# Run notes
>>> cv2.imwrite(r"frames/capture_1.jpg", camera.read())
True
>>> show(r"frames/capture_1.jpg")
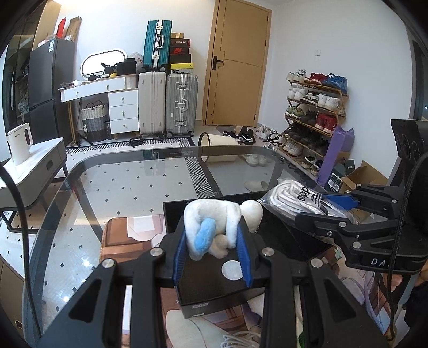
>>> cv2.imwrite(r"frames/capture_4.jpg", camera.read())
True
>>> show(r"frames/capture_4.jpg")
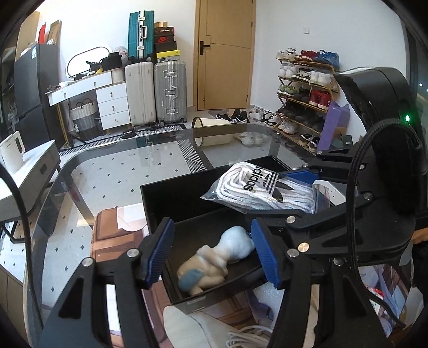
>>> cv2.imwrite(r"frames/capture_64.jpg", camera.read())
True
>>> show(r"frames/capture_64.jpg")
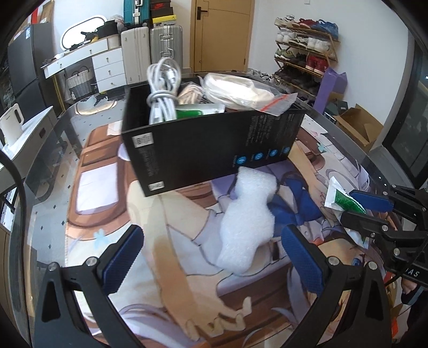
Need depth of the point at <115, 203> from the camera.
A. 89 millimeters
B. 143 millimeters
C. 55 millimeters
B.
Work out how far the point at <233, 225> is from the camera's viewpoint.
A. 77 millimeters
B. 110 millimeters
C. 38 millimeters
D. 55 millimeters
B.
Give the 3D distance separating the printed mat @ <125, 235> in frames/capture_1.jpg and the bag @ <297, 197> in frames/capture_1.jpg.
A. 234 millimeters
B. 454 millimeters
A.
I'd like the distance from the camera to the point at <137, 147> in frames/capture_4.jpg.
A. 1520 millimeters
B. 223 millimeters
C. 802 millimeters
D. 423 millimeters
D.
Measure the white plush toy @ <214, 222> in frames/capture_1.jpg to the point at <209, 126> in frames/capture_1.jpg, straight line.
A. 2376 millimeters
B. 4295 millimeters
A.
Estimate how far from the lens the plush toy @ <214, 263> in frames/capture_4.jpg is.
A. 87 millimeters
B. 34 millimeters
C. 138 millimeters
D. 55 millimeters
C.
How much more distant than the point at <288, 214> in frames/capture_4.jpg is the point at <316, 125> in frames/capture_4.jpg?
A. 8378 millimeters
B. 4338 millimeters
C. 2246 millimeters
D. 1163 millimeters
D.
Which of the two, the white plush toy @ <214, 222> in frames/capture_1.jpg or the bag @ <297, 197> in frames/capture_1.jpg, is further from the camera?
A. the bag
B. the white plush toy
A.
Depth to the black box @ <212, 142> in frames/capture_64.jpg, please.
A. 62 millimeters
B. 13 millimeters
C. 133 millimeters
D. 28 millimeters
C.
